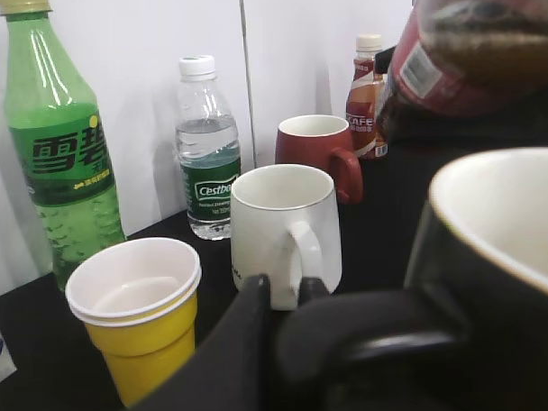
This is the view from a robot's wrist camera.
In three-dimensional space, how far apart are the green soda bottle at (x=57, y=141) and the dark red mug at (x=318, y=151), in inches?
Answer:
Around 9.7 in.
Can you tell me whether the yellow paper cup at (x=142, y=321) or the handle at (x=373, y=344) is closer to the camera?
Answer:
The handle.
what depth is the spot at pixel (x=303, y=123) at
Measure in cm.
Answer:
Around 50.1 cm.
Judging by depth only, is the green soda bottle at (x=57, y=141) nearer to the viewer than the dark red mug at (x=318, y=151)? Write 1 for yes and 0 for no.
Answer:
1
